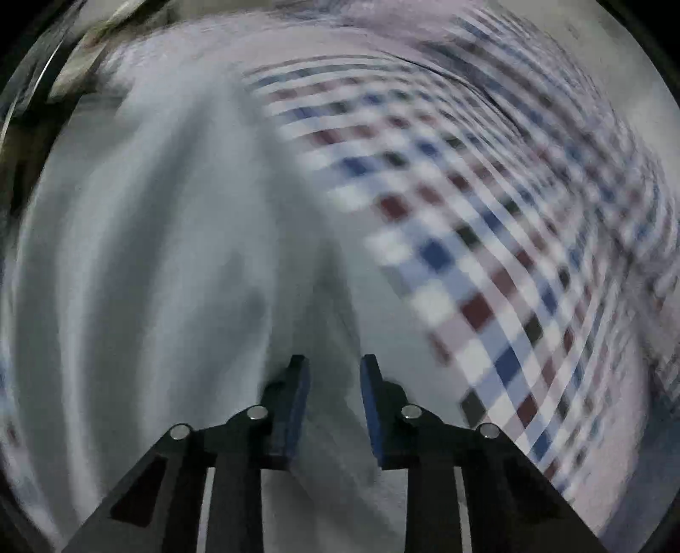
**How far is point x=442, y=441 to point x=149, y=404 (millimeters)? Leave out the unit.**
129

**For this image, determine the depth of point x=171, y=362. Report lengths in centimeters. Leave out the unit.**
10.7

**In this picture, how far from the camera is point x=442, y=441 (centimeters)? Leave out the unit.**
6.4

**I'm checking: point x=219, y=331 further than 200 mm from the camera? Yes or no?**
no

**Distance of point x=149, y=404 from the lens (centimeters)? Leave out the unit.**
9.8

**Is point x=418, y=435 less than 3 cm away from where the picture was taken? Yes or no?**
no

